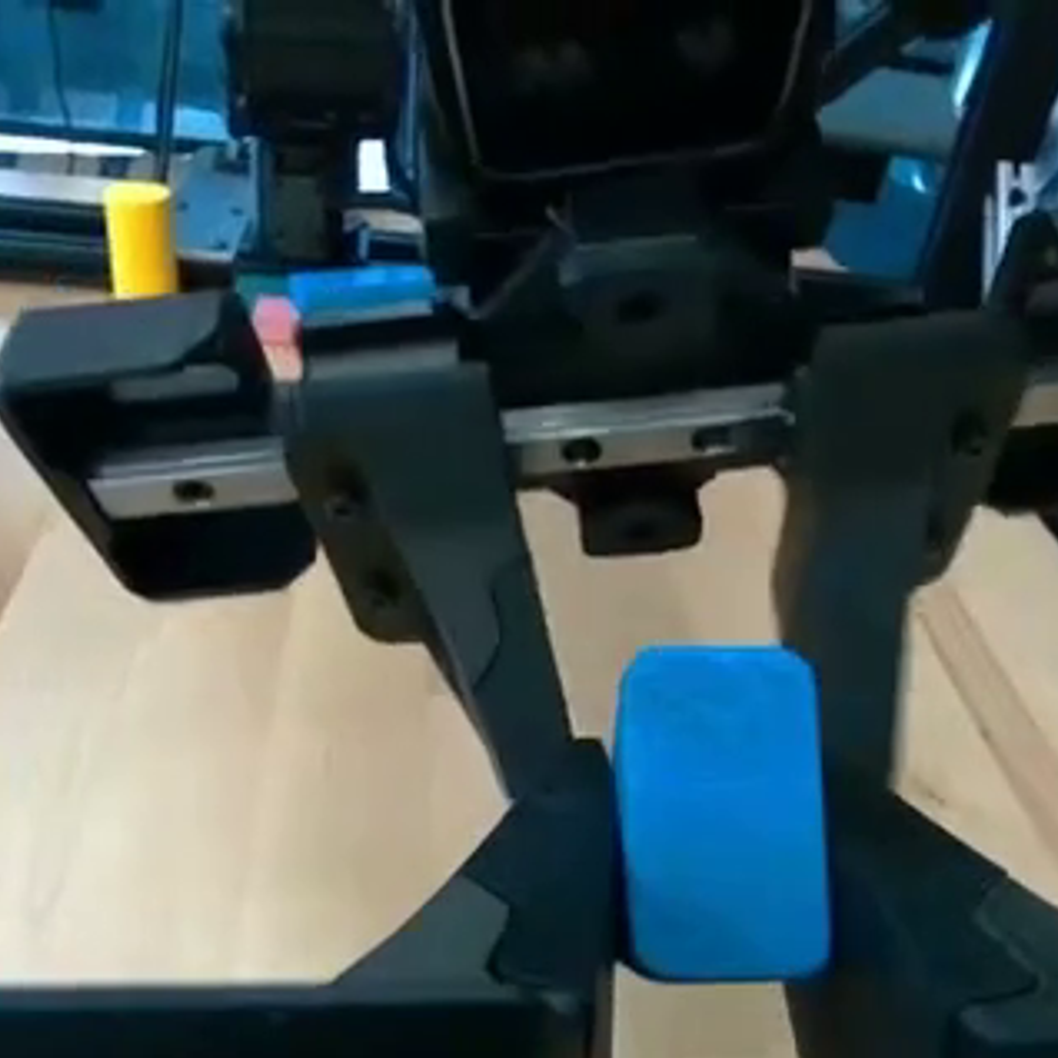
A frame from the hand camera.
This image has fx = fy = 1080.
Before I do anything, I need to know how wide the block is.
[A] 35 mm
[B] 16 mm
Answer:
B
What depth would a depth sensor at the camera report for the block?
[A] 82 mm
[B] 46 mm
[C] 147 mm
Answer:
A
Estimate the physical length of the block from the picture.
[A] 25 mm
[B] 15 mm
Answer:
A
